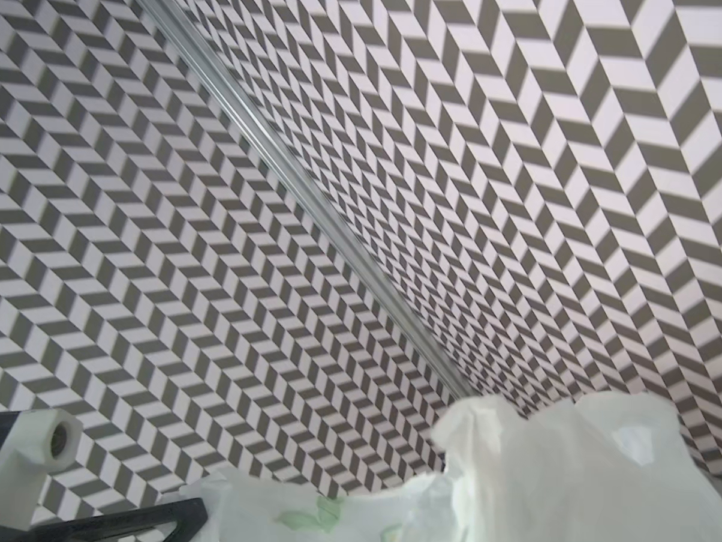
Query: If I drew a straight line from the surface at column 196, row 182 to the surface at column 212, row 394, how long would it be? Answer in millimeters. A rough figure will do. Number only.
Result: 295
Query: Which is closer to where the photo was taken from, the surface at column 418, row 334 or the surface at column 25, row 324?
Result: surface at column 25, row 324
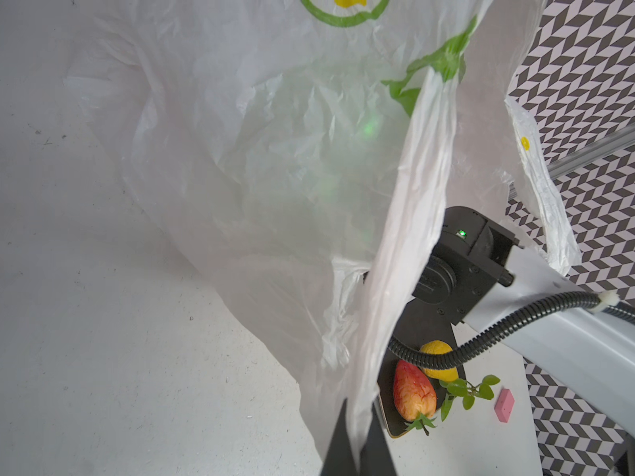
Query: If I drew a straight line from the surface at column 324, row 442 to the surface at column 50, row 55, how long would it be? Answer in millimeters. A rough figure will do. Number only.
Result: 388
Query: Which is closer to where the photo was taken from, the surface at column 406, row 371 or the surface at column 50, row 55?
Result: surface at column 50, row 55
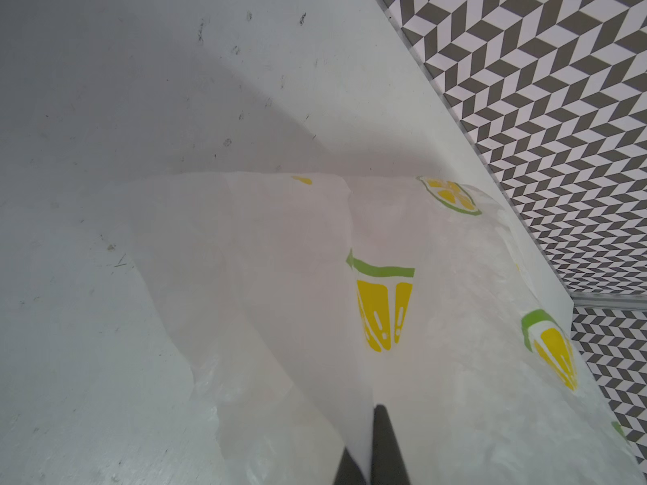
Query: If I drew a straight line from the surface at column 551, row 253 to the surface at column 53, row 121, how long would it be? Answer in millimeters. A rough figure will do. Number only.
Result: 800
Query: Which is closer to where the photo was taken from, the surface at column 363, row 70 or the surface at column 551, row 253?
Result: surface at column 363, row 70
